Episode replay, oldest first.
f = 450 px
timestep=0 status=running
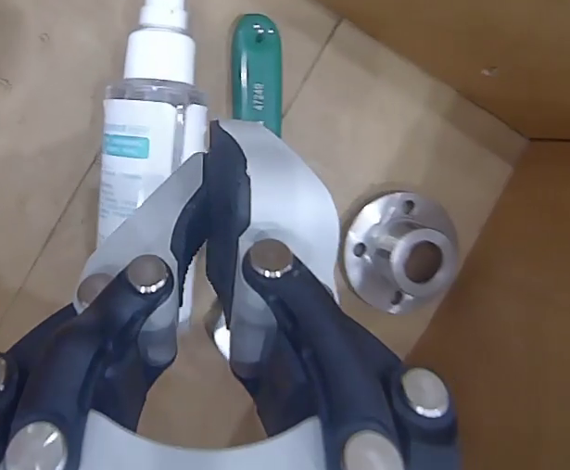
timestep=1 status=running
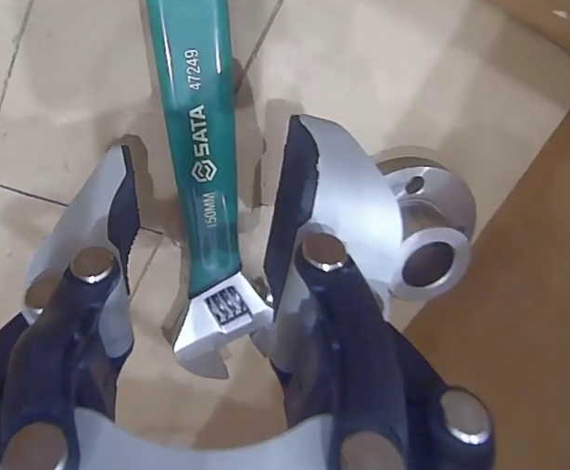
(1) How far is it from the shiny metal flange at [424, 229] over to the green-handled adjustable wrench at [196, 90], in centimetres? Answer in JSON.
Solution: {"answer_cm": 8.5}
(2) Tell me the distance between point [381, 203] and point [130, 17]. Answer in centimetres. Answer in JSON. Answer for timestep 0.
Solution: {"answer_cm": 13.9}
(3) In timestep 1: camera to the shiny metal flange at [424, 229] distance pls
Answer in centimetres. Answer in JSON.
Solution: {"answer_cm": 15.0}
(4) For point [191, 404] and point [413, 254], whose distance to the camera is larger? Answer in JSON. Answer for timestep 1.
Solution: {"answer": "point [191, 404]"}
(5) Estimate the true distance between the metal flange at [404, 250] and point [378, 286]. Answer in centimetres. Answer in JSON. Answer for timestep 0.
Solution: {"answer_cm": 2.9}
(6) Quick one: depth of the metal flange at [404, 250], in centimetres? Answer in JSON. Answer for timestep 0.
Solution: {"answer_cm": 20.4}
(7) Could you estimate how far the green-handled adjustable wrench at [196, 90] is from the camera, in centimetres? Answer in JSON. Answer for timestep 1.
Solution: {"answer_cm": 11.4}
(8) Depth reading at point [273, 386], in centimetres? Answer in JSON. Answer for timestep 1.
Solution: {"answer_cm": 20.3}
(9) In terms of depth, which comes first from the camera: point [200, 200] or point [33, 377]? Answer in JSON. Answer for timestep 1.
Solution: {"answer": "point [33, 377]"}
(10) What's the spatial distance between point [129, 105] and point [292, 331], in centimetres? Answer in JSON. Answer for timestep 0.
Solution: {"answer_cm": 10.8}
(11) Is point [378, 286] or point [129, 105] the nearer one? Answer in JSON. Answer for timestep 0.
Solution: {"answer": "point [129, 105]"}
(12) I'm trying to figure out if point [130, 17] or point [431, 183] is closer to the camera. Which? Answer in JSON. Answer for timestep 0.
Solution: {"answer": "point [130, 17]"}
